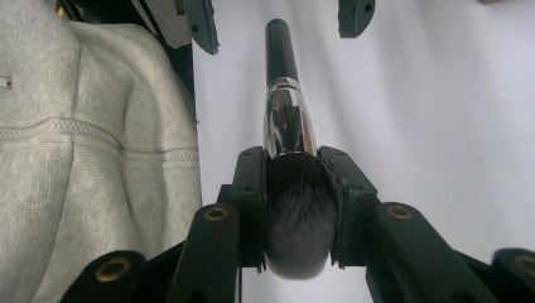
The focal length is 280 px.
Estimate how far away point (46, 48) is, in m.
0.221
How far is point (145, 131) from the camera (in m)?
0.286
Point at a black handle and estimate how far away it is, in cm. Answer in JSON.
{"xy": [279, 51], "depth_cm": 14.2}
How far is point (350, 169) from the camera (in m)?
0.082
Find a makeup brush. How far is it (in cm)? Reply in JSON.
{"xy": [299, 211], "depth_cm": 7.1}
